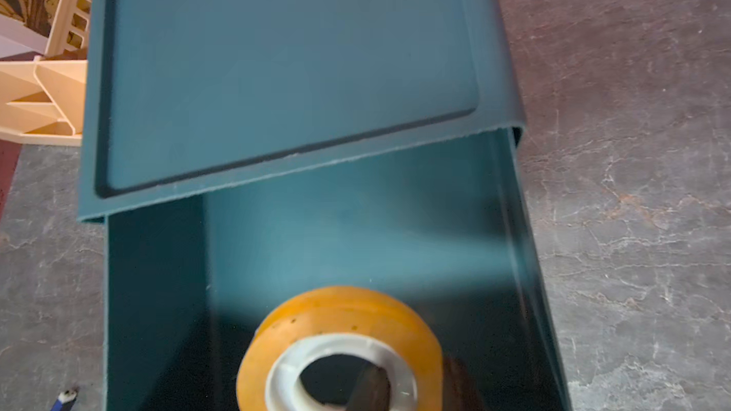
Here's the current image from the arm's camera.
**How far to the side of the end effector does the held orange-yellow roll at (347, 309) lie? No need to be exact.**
2 centimetres to the left.

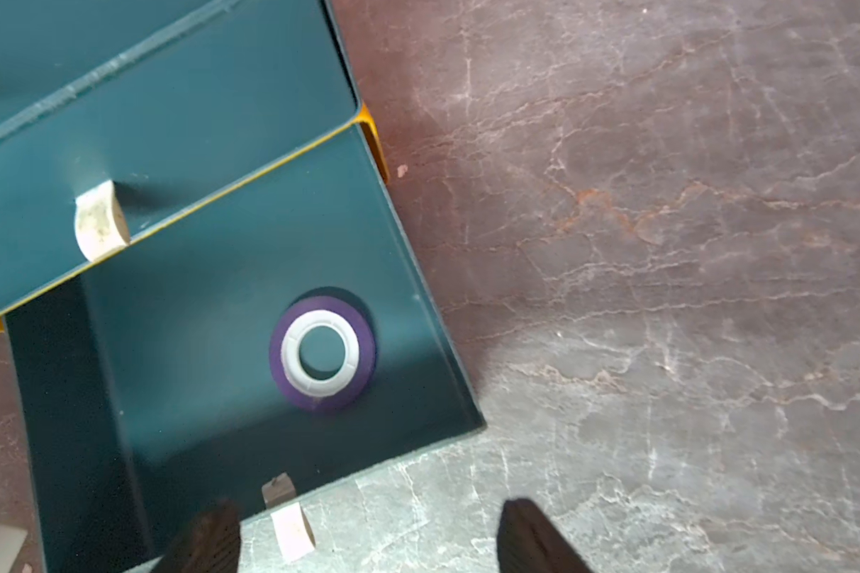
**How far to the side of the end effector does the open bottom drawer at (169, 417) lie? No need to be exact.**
10 centimetres to the left.

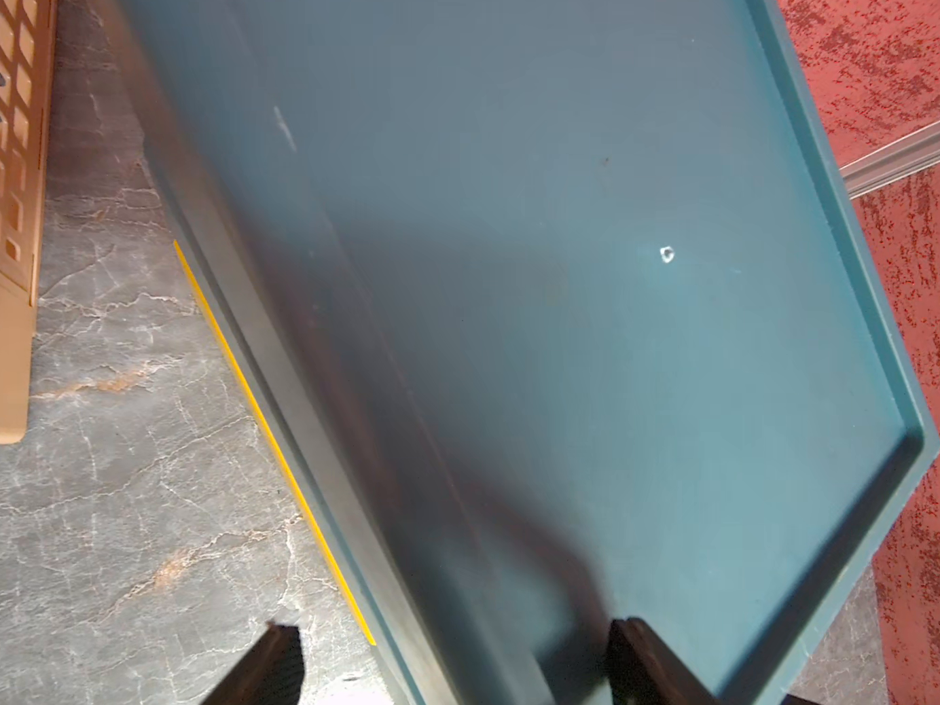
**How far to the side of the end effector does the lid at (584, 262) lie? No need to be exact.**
3 centimetres to the right.

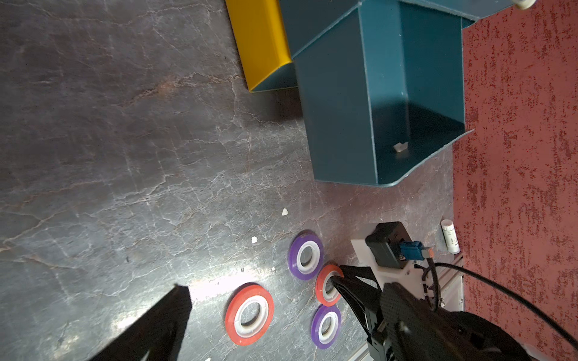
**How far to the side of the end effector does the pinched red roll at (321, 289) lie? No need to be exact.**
5 centimetres to the right.

